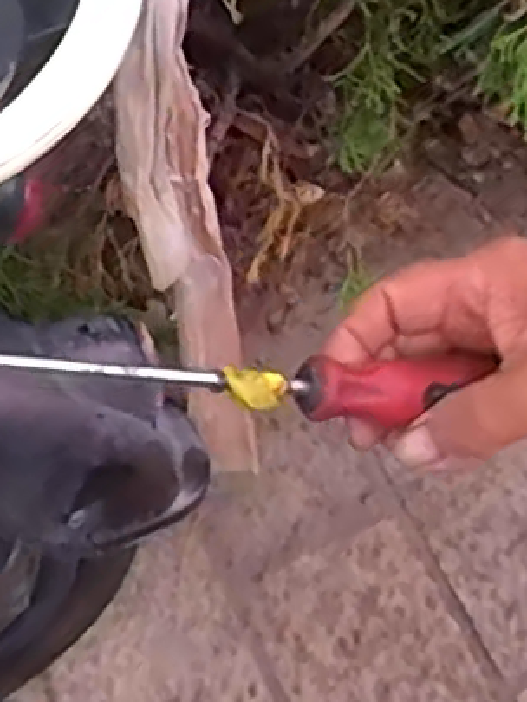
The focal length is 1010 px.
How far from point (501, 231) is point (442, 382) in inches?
28.48

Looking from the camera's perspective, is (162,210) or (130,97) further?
(162,210)

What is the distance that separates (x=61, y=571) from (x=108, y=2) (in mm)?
428

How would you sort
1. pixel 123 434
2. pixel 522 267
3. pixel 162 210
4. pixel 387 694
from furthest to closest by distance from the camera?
1. pixel 387 694
2. pixel 123 434
3. pixel 162 210
4. pixel 522 267

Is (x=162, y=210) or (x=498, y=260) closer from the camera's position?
(x=498, y=260)

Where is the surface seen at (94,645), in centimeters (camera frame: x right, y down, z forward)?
(-13.2, 22.8, 79.6)

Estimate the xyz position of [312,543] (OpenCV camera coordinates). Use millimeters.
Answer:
(40, 157, 847)

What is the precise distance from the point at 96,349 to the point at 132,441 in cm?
6.0

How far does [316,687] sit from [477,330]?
1.605ft

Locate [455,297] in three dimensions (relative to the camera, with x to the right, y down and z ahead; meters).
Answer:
(0.071, -0.020, 0.384)

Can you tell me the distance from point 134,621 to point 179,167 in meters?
0.440

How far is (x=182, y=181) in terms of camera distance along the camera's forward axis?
0.496 m

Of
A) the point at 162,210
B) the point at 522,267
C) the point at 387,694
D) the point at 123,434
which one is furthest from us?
the point at 387,694

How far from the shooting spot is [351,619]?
0.818 m

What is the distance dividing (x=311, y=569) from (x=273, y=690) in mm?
100

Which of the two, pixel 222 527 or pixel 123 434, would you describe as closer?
pixel 123 434

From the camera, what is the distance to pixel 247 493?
843mm

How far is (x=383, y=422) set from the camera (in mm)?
392

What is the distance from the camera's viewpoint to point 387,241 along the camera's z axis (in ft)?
3.294

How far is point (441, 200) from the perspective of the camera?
1053mm

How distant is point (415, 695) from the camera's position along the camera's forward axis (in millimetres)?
800

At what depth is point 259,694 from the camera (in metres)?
0.792

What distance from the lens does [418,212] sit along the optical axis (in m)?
1.028
